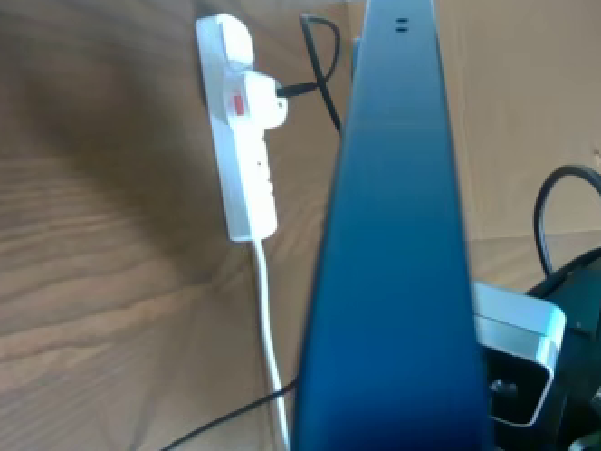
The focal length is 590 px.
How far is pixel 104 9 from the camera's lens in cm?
44.6

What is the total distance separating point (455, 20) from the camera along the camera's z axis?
91.5 cm

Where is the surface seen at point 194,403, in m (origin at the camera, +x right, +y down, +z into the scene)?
(-0.084, 0.145, 0.492)

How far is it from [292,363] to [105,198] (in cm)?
31.6

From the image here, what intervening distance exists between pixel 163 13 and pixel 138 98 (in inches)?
3.50

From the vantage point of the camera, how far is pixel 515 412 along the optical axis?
0.18m

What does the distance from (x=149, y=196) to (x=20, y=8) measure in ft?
0.48

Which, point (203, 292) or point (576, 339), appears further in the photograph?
point (203, 292)

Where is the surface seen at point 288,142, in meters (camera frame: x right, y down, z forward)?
(-0.011, -0.098, 0.711)

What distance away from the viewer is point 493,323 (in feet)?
0.55

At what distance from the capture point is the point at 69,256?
39.3 cm

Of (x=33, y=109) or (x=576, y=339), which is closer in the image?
(x=576, y=339)

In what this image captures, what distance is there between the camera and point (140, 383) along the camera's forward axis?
438 mm

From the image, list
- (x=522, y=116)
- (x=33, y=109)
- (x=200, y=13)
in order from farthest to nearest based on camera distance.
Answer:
1. (x=522, y=116)
2. (x=200, y=13)
3. (x=33, y=109)

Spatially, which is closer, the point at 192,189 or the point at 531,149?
the point at 192,189

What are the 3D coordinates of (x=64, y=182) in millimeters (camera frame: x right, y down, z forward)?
(-146, -27, 395)

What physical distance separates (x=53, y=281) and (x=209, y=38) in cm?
27.2

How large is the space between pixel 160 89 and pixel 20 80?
0.13m

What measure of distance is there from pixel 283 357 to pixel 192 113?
275 mm

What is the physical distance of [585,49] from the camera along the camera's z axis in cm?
83.7

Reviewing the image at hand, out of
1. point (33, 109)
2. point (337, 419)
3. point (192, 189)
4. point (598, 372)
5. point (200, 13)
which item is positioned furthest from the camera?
point (200, 13)

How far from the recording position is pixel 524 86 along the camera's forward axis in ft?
2.90

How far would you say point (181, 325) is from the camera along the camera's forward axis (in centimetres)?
48.8
